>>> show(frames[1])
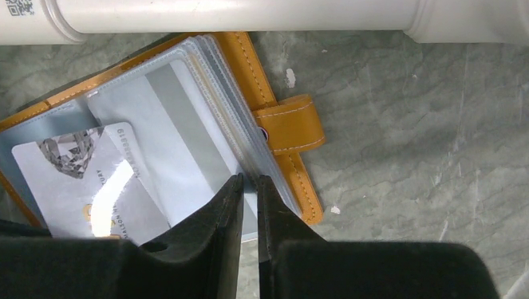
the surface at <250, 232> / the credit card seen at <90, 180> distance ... 0.078 meters.
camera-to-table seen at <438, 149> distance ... 0.150 meters.
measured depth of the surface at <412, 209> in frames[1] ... 0.163 meters.
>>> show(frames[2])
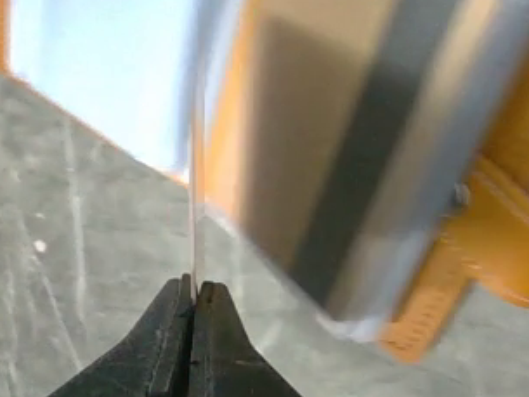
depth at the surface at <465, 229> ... 0.149 meters.
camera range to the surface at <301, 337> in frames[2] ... 0.212 meters.
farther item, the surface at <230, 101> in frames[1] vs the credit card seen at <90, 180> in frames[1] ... The credit card seen at <90, 180> in frames[1].
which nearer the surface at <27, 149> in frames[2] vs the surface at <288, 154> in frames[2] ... The surface at <288, 154> in frames[2].
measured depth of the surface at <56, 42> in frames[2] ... 0.209 meters.
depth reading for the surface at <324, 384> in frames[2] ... 0.212 meters.
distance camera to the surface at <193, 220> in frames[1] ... 0.094 meters.
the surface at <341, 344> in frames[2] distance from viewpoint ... 0.203 meters.
